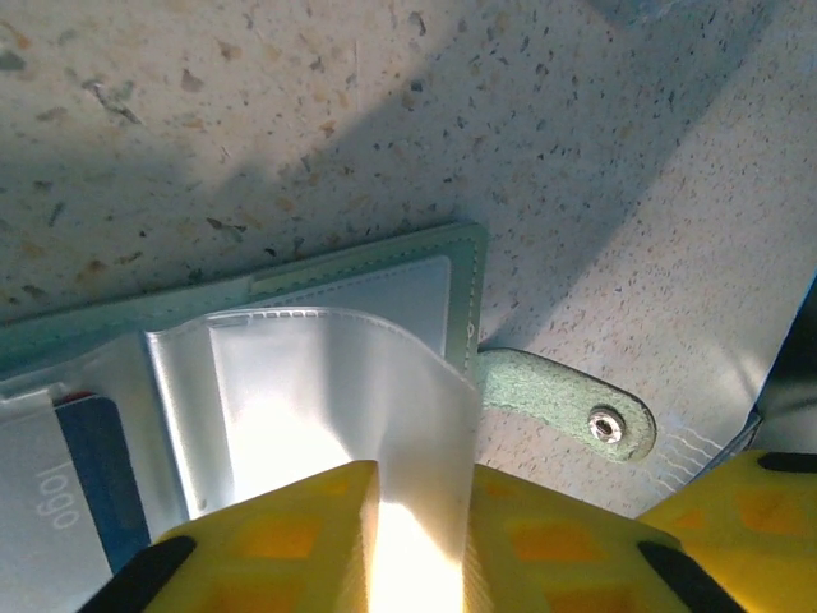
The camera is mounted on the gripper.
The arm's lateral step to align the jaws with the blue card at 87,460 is 0.05 meters left.
